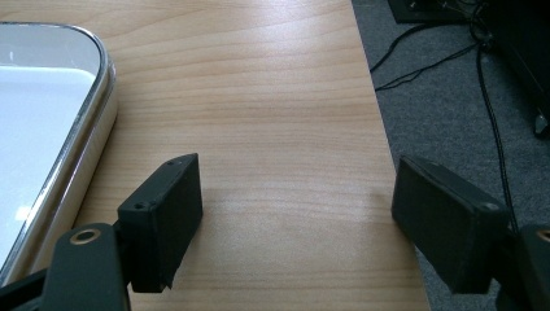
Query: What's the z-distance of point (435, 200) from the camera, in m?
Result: About 0.077 m
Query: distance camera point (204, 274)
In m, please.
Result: About 0.094 m
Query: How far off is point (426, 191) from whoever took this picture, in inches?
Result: About 3.2 in
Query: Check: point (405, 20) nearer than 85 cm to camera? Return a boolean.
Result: False
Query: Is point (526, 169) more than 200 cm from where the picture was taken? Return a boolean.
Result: False
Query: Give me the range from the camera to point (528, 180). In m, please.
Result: About 0.842 m
